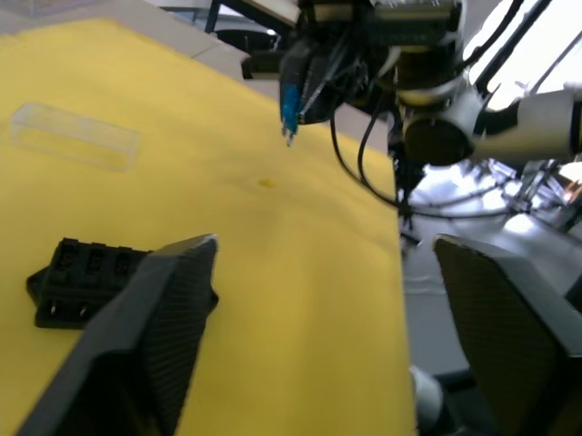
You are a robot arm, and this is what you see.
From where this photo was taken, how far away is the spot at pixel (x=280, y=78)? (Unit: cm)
Its depth is about 16.2 centimetres.

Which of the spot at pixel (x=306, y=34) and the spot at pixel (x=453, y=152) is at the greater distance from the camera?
The spot at pixel (x=453, y=152) is further.

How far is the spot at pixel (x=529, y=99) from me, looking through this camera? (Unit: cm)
It's roughly 33.7 centimetres from the lens.

